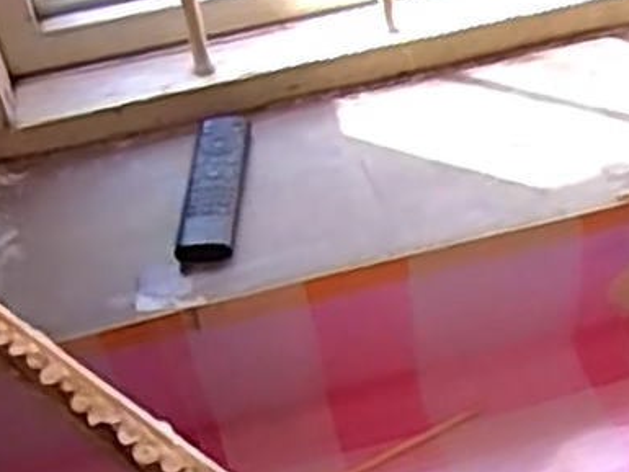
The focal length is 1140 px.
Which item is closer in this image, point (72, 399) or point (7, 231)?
point (72, 399)

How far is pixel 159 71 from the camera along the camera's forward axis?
3.298 ft

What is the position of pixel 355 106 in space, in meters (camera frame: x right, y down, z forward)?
(0.036, -0.112, 0.999)

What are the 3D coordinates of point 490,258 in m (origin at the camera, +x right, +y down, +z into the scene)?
(0.136, 0.018, 0.873)

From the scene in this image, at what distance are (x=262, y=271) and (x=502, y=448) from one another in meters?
0.245

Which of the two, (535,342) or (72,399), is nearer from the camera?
(72,399)

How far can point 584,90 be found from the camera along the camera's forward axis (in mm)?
986

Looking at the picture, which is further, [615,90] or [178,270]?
[615,90]

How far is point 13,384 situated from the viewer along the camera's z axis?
0.840 meters

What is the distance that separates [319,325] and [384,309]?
0.054 meters

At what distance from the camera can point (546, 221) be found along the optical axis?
860 millimetres

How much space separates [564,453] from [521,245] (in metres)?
0.170

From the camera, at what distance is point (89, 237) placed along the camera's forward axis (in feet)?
3.094

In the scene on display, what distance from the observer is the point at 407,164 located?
926 mm

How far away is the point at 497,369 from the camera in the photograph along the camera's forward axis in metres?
0.933

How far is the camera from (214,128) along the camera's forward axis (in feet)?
3.145

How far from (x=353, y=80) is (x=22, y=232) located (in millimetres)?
308

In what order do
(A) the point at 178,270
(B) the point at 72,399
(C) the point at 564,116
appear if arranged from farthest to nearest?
(C) the point at 564,116 > (A) the point at 178,270 > (B) the point at 72,399

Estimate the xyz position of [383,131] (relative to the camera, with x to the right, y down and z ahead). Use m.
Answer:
(0.058, -0.089, 0.969)

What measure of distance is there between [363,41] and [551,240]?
266 millimetres

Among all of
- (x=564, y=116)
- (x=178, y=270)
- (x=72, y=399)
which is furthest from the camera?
(x=564, y=116)

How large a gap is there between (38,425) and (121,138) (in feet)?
0.883

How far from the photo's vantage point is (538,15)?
3.346 ft
